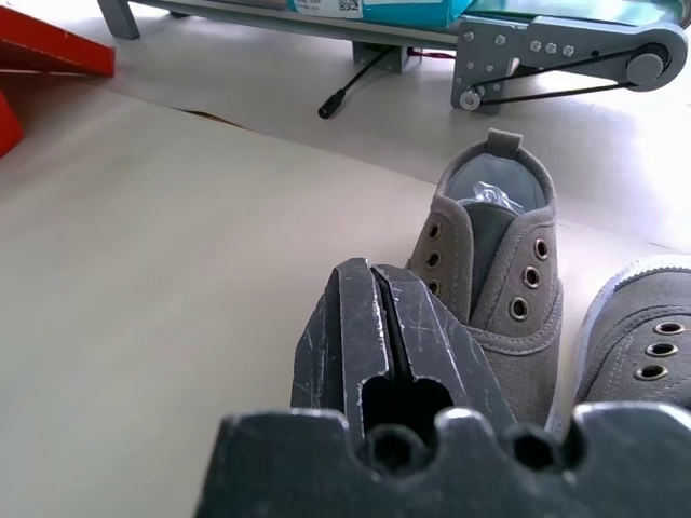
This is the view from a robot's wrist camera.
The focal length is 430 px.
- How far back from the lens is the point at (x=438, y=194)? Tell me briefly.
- 19.0 centimetres.
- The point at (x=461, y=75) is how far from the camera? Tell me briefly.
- Roughly 33.1 centimetres from the viewpoint.
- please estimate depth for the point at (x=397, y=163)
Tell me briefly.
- Maybe 31.6 centimetres.
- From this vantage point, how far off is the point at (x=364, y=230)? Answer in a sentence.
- I'd estimate 26.2 centimetres.
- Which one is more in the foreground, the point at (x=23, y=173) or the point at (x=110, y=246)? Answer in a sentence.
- I'd say the point at (x=110, y=246).
